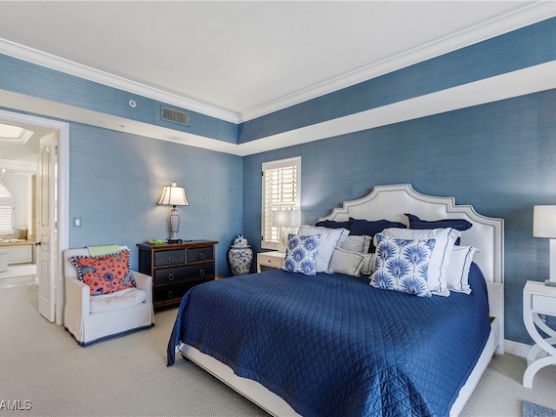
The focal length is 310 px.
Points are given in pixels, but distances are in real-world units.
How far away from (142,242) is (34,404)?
2232 mm

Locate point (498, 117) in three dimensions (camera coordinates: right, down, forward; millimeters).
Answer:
(2040, -840, 2855)

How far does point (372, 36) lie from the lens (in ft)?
8.27

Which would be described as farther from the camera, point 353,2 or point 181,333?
point 181,333

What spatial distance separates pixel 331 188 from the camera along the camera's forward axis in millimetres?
4136

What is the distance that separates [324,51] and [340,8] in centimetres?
55

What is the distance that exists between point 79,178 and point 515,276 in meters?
4.57

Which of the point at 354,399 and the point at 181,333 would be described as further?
the point at 181,333

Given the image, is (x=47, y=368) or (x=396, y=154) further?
(x=396, y=154)

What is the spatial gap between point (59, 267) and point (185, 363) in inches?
77.2

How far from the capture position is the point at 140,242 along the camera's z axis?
407cm

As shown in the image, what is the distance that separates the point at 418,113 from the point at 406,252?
5.39ft

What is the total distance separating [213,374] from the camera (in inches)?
91.3

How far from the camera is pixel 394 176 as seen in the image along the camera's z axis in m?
3.55

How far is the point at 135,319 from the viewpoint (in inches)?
127

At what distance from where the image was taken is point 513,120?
9.11 feet

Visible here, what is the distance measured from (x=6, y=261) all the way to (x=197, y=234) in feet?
16.2

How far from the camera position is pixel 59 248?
3.41 metres

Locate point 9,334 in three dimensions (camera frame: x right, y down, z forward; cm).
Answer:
(-278, 131, 318)

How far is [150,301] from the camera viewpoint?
338cm

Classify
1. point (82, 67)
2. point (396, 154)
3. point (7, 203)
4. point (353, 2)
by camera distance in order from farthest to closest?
point (7, 203), point (396, 154), point (82, 67), point (353, 2)

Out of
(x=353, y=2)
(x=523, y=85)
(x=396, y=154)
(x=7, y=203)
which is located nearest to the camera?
(x=353, y=2)

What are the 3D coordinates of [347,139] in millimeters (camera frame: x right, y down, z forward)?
(898, -898, 3993)
